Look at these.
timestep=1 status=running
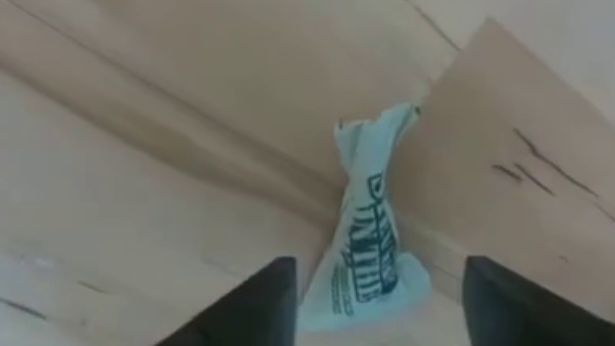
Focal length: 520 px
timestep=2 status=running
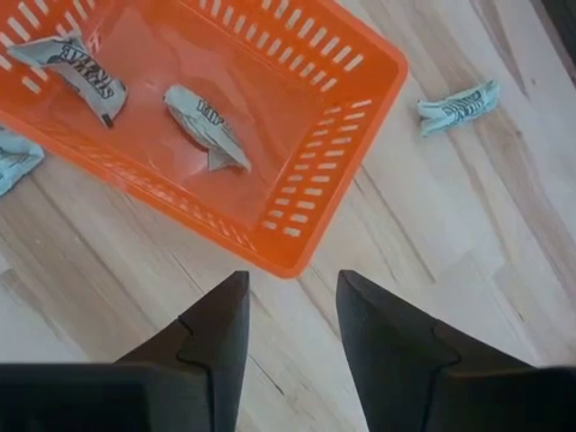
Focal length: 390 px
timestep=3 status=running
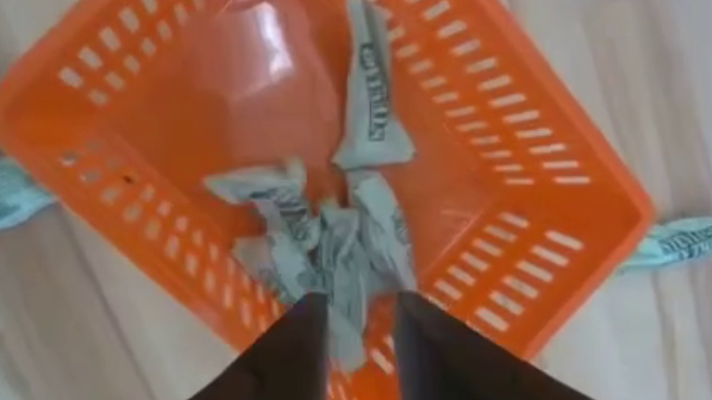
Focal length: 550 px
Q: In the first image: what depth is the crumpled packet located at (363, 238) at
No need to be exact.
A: Somewhere near 12 centimetres.
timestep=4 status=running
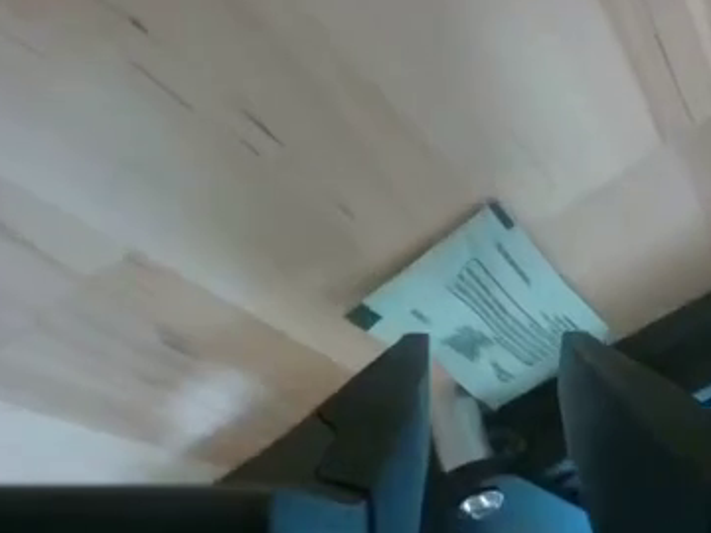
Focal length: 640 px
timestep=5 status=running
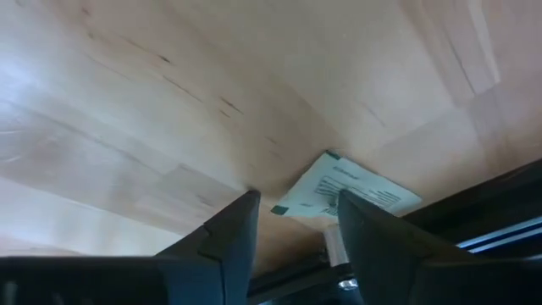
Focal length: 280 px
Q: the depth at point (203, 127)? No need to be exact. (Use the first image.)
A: 11 centimetres or so.
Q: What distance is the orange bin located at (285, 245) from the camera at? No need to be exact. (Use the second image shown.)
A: Around 18 centimetres.
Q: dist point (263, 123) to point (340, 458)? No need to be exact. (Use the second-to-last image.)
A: Roughly 5 centimetres in a straight line.
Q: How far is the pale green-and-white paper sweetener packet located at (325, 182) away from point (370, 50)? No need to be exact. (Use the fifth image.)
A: Around 5 centimetres.
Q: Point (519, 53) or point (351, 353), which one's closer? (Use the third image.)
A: Closer: point (519, 53)
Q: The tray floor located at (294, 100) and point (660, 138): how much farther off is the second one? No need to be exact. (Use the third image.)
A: Point (660, 138) is 5 centimetres farther back.
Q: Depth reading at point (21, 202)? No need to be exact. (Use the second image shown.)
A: About 18 centimetres from the camera.
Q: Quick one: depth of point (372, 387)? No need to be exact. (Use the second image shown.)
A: Maybe 8 centimetres.
